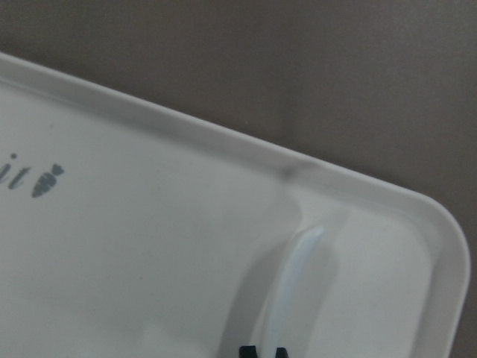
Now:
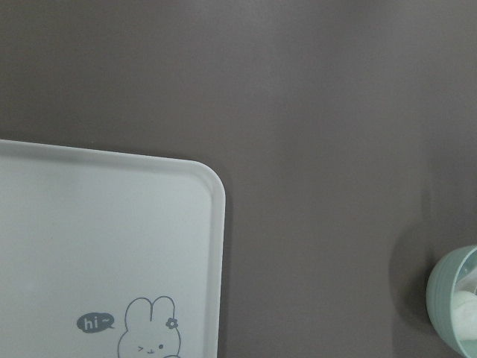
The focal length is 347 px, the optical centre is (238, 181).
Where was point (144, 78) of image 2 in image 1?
[360, 30]
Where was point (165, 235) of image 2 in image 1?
[338, 321]
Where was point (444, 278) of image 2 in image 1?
out of view
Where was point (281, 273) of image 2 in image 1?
out of view
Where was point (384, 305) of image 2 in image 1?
out of view
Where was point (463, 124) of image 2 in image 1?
out of view
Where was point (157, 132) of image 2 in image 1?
[363, 129]
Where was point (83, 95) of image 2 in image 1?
[254, 42]
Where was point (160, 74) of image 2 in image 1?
[390, 27]
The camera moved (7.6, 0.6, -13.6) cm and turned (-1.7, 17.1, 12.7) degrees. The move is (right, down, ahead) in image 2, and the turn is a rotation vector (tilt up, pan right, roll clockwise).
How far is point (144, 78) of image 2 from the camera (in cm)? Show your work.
Match in image 1: (360, 30)
Lens distortion: small
Corrected for the turn = (360, 30) rotated by (1.7, -17.1, -12.7) degrees = (218, 13)
Shift in x = 218 - 144 = 74 px
Pixels from centre = 218 - 238 = -20 px
Depth = (focal length * move right - pixels from centre * move ahead) / shift = (347 * 7.6 - (-20) * (-13.6)) / 74 = (2637.2 - 272) / 74 = 2365.2 / 74 = 32.0 cm
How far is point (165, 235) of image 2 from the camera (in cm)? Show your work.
Match in image 1: (338, 321)
Lens distortion: small
Corrected for the turn = (338, 321) rotated by (1.7, -17.1, -12.7) degrees = (257, 290)
Shift in x = 257 - 165 = 92 px
Pixels from centre = 257 - 238 = 19 px
Depth = (focal length * move right - pixels from centre * move ahead) / shift = (347 * 7.6 - 19 * (-13.6)) / 92 = (2637.2 - (-258.4)) / 92 = 2895.6 / 92 = 31.5 cm
